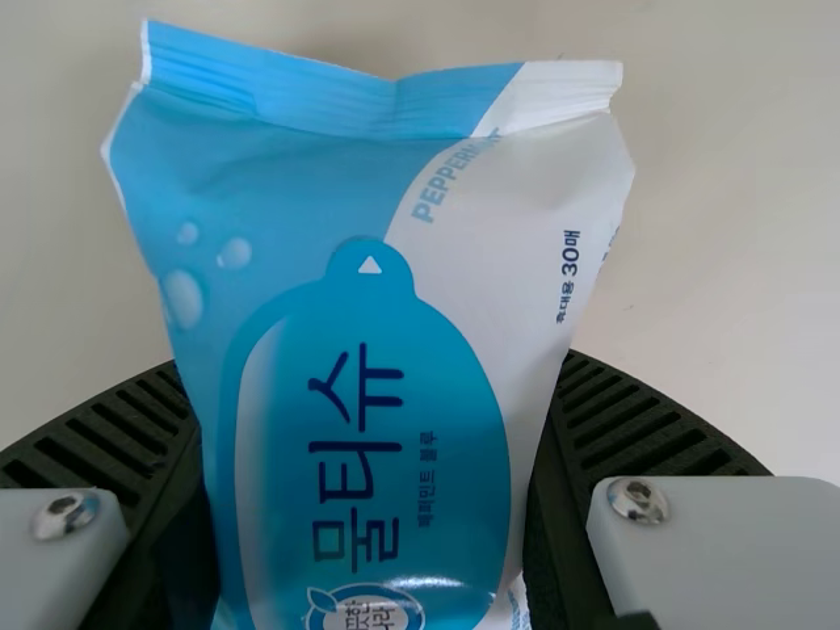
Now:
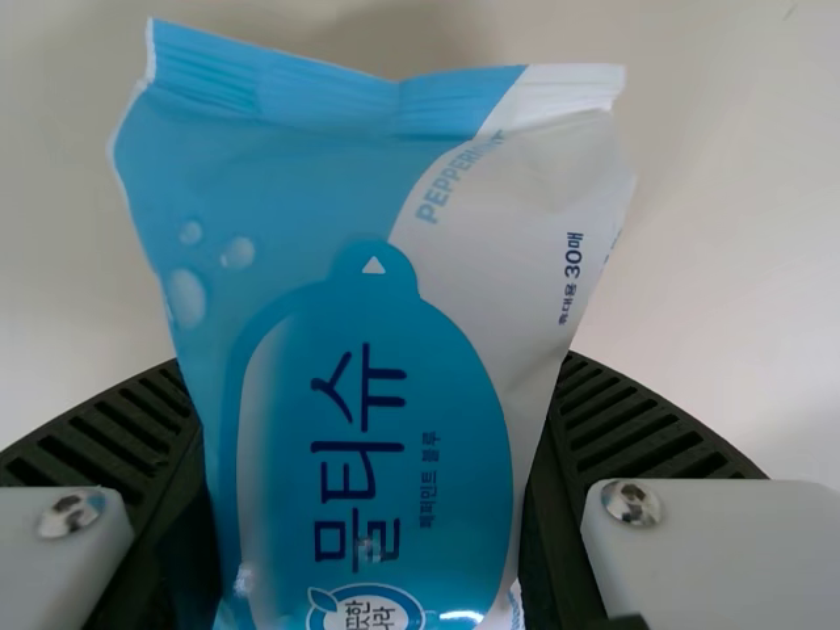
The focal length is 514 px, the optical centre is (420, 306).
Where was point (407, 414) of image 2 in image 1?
moved
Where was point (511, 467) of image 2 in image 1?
moved
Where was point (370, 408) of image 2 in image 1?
moved
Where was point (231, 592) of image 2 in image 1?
moved
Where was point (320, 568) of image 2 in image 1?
moved
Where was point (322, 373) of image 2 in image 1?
moved
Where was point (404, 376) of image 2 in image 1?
moved
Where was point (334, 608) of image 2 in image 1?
moved
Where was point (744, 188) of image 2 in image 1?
hidden
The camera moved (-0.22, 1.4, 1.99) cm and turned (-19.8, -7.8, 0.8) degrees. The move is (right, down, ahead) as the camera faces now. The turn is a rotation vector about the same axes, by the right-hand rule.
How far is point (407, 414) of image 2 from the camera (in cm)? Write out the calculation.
Match in image 1: it moved, so can't triangulate
Depth by eye ≈ 7.9 cm
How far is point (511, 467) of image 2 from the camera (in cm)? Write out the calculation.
Match in image 1: it moved, so can't triangulate
Depth by eye ≈ 8.2 cm
